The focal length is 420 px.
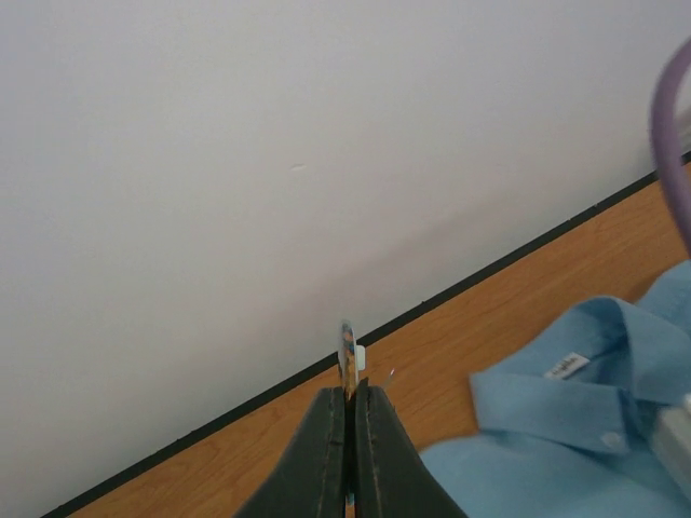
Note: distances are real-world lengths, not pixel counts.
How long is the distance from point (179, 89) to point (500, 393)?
0.33 m

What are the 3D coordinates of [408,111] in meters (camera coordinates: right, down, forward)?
(0.059, -0.132, 0.374)

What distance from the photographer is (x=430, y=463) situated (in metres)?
0.30

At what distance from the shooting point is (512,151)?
451 mm

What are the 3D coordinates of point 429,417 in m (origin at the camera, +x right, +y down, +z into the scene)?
(0.072, 0.129, 0.346)

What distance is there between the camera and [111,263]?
31.7 centimetres

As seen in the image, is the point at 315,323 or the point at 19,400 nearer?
the point at 19,400

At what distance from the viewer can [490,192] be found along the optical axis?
18.24 inches

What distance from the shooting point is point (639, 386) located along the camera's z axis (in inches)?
11.21

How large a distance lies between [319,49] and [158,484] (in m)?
0.38

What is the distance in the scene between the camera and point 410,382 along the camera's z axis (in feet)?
1.25

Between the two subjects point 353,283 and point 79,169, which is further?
point 353,283

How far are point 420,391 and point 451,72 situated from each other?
0.28 m

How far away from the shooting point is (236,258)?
14.23 inches

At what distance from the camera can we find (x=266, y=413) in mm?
392

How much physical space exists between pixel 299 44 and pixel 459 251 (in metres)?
0.28

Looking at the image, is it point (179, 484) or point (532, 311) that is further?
point (532, 311)

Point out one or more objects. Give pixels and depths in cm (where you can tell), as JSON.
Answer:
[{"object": "white back wall", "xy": [271, 162], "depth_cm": 33.9}, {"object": "brooch", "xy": [348, 350]}, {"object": "black frame strip", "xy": [474, 278], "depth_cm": 49.8}]
